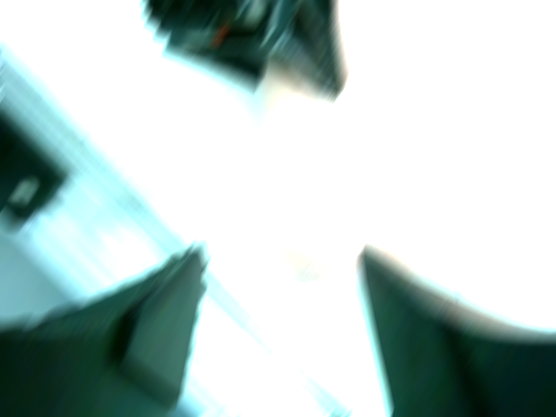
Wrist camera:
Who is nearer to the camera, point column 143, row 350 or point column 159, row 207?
point column 143, row 350

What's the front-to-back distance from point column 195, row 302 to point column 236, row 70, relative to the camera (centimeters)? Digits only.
8.2

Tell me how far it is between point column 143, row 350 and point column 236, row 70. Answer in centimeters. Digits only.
17.8

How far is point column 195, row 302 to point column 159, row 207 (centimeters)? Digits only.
18.3

